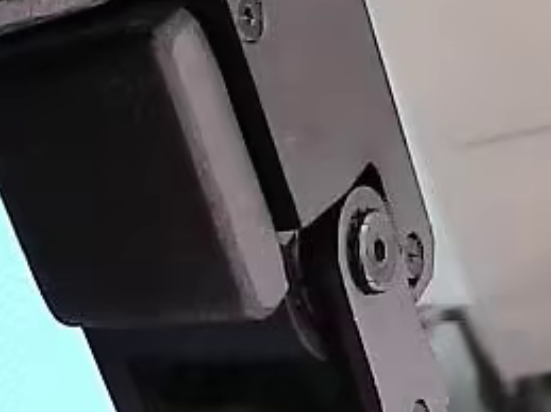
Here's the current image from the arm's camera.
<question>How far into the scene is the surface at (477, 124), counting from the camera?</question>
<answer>Somewhere near 8.5 feet.</answer>
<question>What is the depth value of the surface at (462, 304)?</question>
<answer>About 8.9 feet from the camera.</answer>
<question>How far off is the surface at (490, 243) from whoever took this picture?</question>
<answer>It's 8.8 feet away.</answer>
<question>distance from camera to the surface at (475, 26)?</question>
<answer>Its depth is about 8.3 feet.</answer>
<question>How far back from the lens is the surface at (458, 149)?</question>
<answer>I'd estimate 8.7 feet.</answer>
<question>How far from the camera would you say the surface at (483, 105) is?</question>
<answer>It's about 8.5 feet away.</answer>
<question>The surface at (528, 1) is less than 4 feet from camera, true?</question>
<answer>nope</answer>
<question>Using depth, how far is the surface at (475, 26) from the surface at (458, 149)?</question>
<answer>Roughly 0.8 feet in a straight line.</answer>
